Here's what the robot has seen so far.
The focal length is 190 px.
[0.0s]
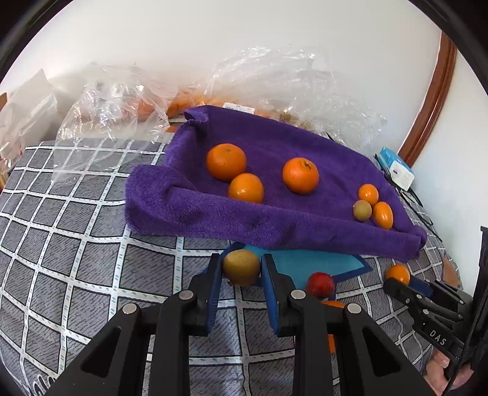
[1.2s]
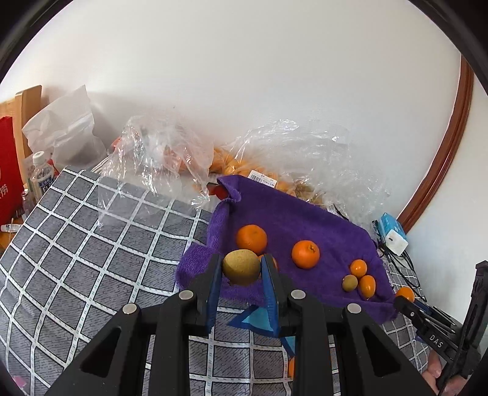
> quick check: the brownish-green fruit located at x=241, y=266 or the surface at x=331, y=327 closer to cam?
the surface at x=331, y=327
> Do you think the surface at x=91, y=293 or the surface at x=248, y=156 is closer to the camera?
the surface at x=91, y=293
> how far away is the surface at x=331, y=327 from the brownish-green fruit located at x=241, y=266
6.3 cm
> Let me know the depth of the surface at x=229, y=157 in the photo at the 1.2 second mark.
37.8 cm
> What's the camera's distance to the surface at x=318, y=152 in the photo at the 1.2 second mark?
40.5 cm
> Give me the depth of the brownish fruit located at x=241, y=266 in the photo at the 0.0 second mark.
10.9 cm
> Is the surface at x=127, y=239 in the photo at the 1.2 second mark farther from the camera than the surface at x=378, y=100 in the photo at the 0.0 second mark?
no
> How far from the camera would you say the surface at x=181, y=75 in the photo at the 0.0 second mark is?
30.8 cm
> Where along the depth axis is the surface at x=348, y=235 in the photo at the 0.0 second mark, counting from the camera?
15.2 cm
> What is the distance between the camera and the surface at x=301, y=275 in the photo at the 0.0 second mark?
14.4 cm
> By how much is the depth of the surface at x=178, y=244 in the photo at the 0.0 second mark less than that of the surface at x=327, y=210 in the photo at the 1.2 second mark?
24.7 cm
